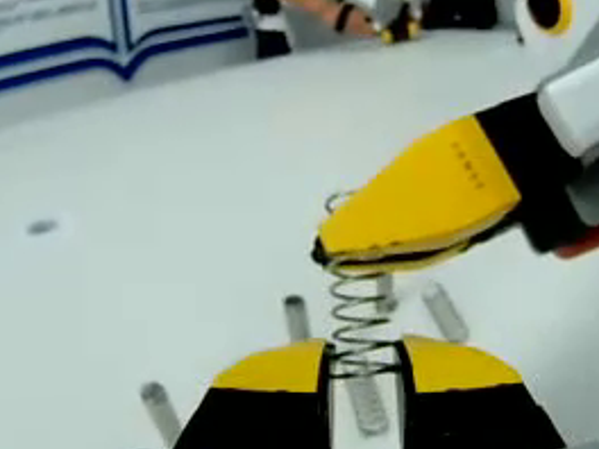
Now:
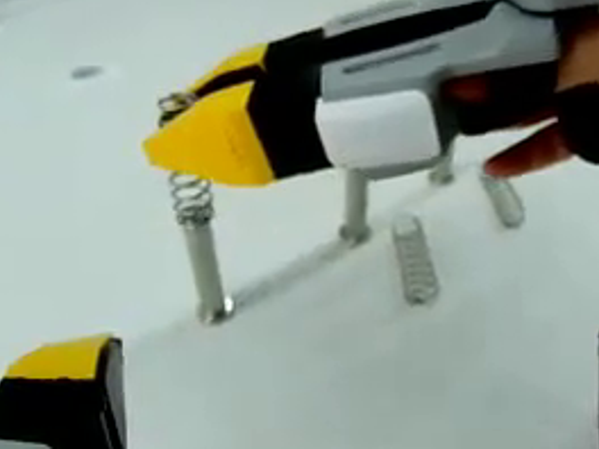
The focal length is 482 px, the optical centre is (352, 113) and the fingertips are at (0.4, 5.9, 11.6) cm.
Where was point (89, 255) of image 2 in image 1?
[73, 417]
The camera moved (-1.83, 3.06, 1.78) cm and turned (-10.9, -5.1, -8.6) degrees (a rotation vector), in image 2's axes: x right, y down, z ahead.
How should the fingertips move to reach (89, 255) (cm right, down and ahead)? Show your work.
Same point in image 1: (73, 417)
Lens distortion: too large to triangulate
Estimated depth ≈ 22.4 cm
Right of the camera ≈ -14.2 cm
Down from the camera ≈ 7.6 cm
Offset = (right, down, depth) - fingertips = (-14.2, 7.6, 22.4) - (0.4, 5.9, 11.6) = (-14.6, 1.7, 10.8) cm
Is that point where the fingertips would close? no
